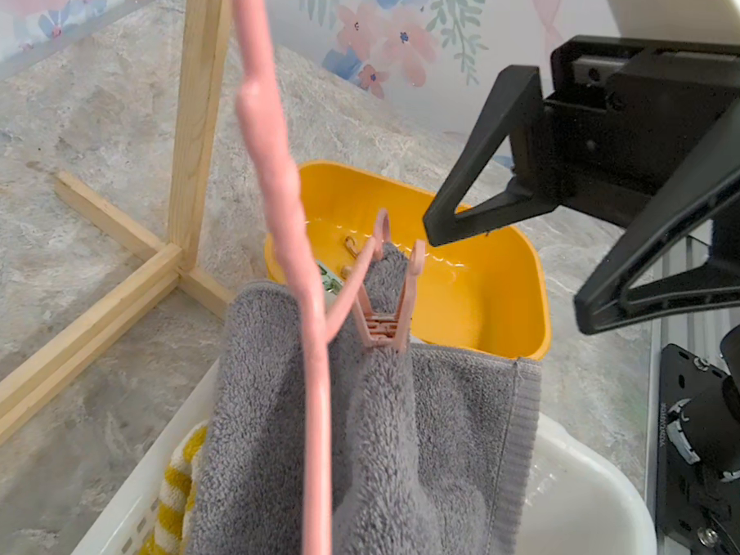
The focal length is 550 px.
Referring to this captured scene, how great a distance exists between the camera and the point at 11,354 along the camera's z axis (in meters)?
0.372

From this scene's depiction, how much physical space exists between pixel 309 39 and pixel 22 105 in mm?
408

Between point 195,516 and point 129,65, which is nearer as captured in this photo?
point 195,516

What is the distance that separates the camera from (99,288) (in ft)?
1.401

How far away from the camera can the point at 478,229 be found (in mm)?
244

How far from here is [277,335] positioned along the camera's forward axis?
0.274m

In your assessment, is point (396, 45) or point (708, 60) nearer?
point (708, 60)

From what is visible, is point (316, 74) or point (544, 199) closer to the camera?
point (544, 199)

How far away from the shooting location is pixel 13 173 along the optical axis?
0.465m

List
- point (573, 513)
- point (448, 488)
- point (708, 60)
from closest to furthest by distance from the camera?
point (708, 60) → point (448, 488) → point (573, 513)

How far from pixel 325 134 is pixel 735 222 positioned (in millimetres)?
512

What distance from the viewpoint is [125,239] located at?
1.493ft

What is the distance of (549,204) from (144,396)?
29.9 centimetres

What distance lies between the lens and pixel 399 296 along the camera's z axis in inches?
10.61

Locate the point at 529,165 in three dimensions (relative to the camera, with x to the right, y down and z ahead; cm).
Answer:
(7.0, -4.7, 25.5)

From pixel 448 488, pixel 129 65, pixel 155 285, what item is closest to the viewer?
pixel 448 488

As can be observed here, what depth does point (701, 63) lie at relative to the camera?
0.204 metres

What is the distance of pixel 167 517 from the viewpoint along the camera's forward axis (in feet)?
0.834

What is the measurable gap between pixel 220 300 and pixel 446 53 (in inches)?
18.40

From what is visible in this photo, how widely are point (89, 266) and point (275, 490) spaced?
29.5 cm

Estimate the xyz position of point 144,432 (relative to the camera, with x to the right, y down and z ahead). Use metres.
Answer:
(-0.160, 0.102, 0.372)

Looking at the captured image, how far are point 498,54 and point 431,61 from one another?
0.287 ft

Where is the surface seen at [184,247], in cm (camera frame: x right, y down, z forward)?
(-14.9, -2.2, 42.1)
